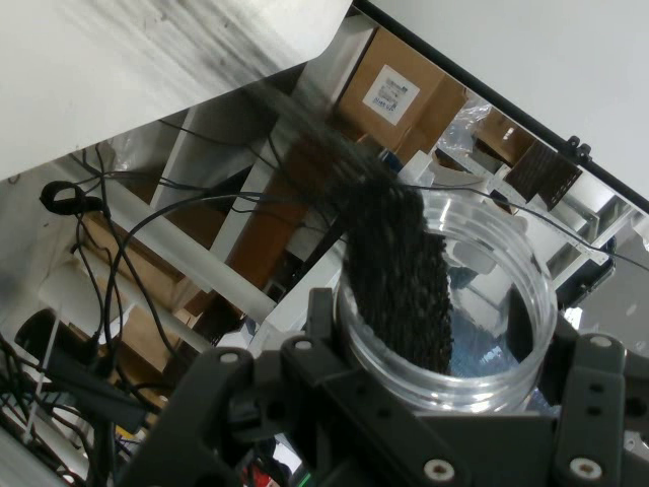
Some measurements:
Please tell me the depth of the spot at pixel <245, 61> as seen from the camera. I need it in cm. Number only. 63.1
How far away from the viewer does the spot at pixel <129, 17> sit in cm? Number only. 42.1
The spot at pixel <575, 124> is how far from the camera in cm? Number only. 87.2
From this vantage point, how far off is the spot at pixel <494, 153> in cm? Number only. 192.9
